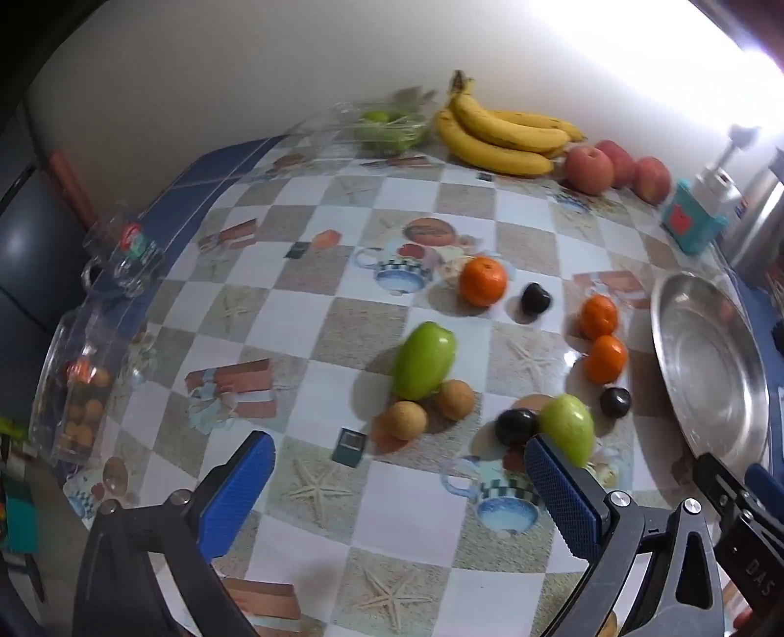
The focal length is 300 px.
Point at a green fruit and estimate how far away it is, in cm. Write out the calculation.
Location: (426, 356)
Edges: (402, 398), (442, 327)
Size in the image = √((442 - 402)² + (398 - 327)²) = 81 px
Real size ≈ 5.2 cm
Distance from the camera = focal length · real size / size in the image = 300 · 5.2 / 81 = 19.3 cm
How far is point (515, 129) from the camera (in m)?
0.284
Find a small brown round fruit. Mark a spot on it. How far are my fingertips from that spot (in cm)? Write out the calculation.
Where the fingertips would meet: at (396, 423), depth ≈ 13.1 cm
Small brown round fruit: at (455, 401), depth ≈ 18.2 cm
Ahead = object depth - fingertip depth = 18.2 - 13.1 = 5.1 cm
Right of the fingertips ≈ 3.7 cm
Down from the fingertips ≈ 0.0 cm
Total distance = √(ahead² + right² + down²) = √(5.1² + 3.7² + 0.0²) = 6.3 cm
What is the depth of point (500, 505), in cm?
16.6
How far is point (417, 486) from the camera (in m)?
0.177
